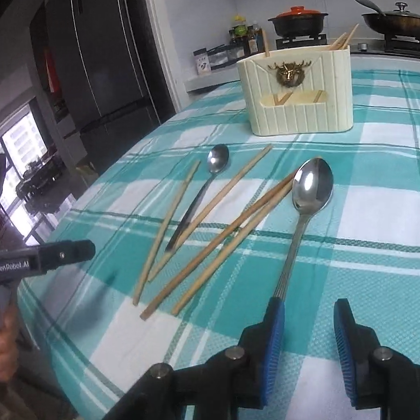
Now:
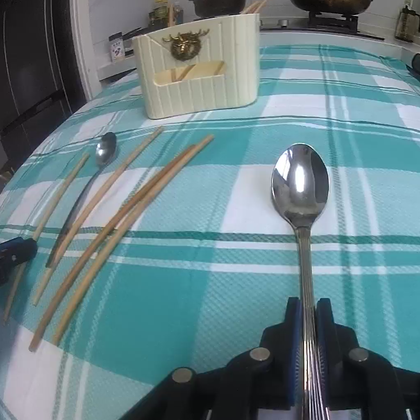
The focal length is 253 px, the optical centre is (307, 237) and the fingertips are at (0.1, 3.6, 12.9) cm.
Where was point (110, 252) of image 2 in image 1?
[237, 245]
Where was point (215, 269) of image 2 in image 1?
[334, 265]
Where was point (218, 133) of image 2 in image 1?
[324, 155]
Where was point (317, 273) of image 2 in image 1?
[411, 274]
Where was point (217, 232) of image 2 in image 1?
[335, 238]
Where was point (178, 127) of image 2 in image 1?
[286, 146]
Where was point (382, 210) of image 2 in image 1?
out of view
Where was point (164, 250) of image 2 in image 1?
[289, 248]
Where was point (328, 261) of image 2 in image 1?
out of view
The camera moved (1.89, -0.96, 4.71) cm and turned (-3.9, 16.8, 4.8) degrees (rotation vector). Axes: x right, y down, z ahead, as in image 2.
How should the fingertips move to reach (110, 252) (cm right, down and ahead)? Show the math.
Same point in image 1: (237, 245)
Lens distortion: too large to triangulate
Estimated depth ≈ 13.4 cm
Right of the camera ≈ -13.5 cm
Down from the camera ≈ 1.0 cm
Offset = (right, down, depth) − fingertips = (-13.5, 1.0, 13.4) − (0.1, 3.6, 12.9) = (-13.6, -2.6, 0.5) cm
Would the fingertips close on that exact spot? no
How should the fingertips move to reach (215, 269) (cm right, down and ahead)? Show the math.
Same point in image 1: (334, 265)
Lens distortion: too large to triangulate
Estimated depth ≈ 13.6 cm
Right of the camera ≈ -5.2 cm
Down from the camera ≈ 1.8 cm
Offset = (right, down, depth) − fingertips = (-5.2, 1.8, 13.6) − (0.1, 3.6, 12.9) = (-5.3, -1.8, 0.7) cm
Would the fingertips close on that exact spot? no
